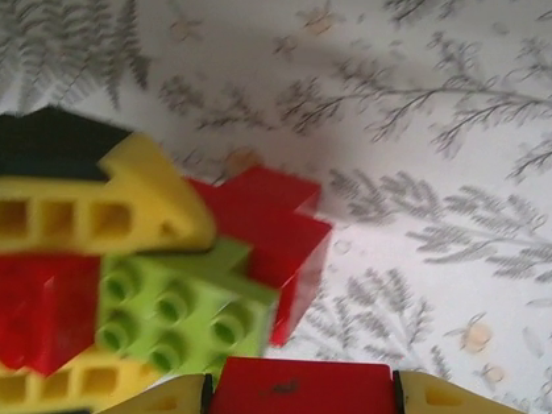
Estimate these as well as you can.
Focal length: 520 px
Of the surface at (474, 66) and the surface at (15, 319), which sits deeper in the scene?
the surface at (474, 66)
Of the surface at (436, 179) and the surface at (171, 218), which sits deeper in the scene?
the surface at (436, 179)
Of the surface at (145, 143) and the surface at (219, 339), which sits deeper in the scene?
the surface at (145, 143)
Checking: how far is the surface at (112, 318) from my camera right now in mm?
143 millimetres
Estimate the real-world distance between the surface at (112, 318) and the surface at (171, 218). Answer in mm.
33 millimetres
